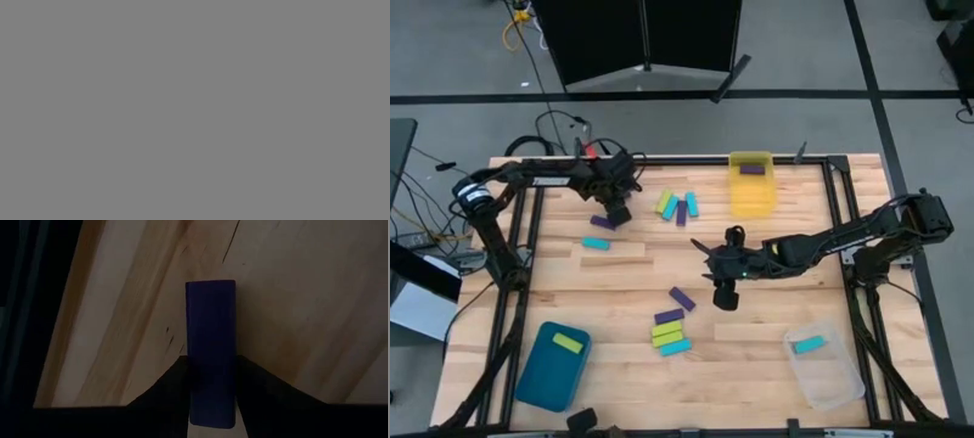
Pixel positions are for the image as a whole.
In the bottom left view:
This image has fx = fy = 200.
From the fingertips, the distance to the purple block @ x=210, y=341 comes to 24 mm.
